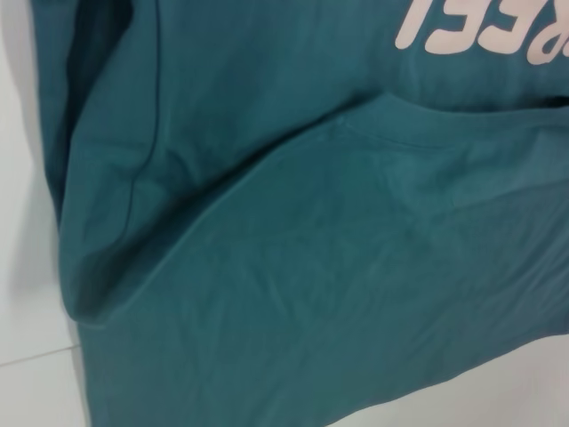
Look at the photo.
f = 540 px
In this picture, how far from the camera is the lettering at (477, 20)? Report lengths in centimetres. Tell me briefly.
About 29.8 cm from the camera.
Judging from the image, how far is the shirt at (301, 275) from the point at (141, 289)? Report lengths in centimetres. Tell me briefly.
That's roughly 11.8 cm.
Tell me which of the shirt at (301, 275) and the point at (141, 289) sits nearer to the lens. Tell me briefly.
It looks like the point at (141, 289) is nearer.
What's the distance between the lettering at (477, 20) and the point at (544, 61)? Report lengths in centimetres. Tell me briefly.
My estimate is 7.6 cm.
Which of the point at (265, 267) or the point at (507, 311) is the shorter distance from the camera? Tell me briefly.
Should be the point at (265, 267).
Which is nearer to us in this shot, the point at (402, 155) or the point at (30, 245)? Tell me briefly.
That's the point at (30, 245).
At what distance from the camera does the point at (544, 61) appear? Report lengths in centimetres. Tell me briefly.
About 34.5 cm from the camera.
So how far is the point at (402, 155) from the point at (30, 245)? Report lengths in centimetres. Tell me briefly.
The distance is about 21.7 cm.
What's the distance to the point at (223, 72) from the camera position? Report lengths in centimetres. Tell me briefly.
Looks like 24.7 cm.
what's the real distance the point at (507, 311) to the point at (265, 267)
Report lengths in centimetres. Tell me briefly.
approx 32.8 cm
